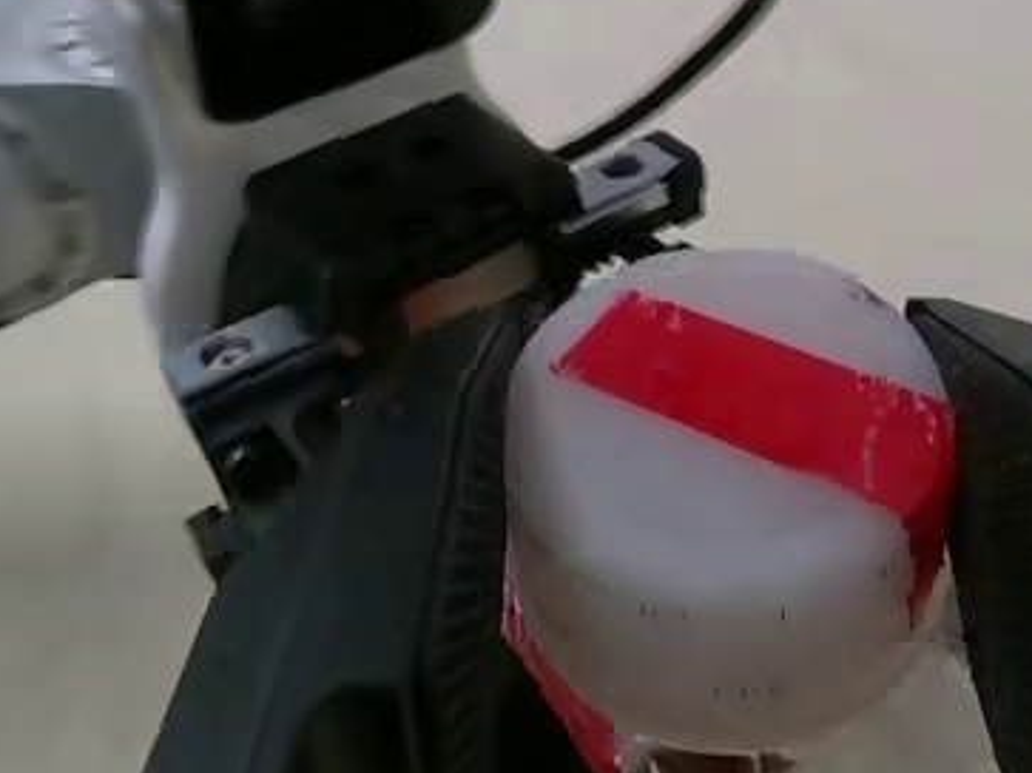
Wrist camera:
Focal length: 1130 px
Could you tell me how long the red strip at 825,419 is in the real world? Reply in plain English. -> I'd guess 0.029 meters.
